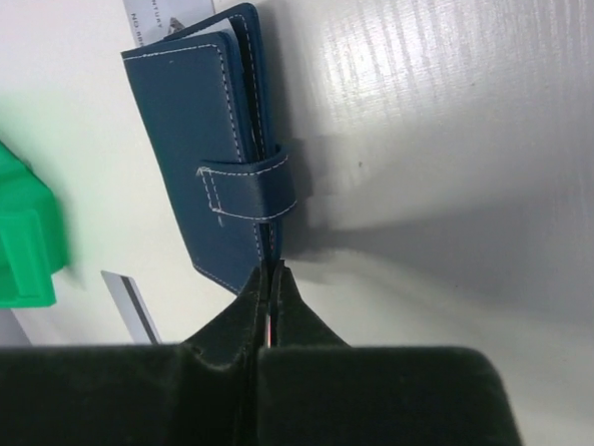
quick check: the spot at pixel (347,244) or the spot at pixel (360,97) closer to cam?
spot at pixel (360,97)

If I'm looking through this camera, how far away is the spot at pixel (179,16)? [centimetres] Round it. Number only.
15

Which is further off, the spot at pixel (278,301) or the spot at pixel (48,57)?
spot at pixel (48,57)

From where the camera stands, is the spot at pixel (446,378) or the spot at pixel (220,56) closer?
spot at pixel (446,378)

